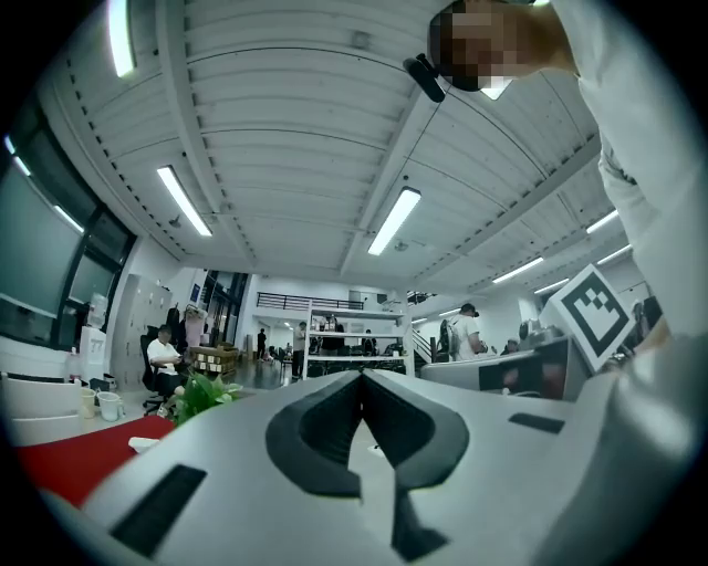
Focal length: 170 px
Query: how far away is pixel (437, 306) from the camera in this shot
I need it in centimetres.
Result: 489.6 centimetres.
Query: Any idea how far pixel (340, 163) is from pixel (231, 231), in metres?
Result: 1.897 metres.
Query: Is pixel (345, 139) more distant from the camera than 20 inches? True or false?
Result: True.
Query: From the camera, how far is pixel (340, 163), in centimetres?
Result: 146.3 centimetres.
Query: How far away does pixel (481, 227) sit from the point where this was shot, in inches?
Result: 86.7 inches.
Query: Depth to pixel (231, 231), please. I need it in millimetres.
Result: 2129 millimetres.
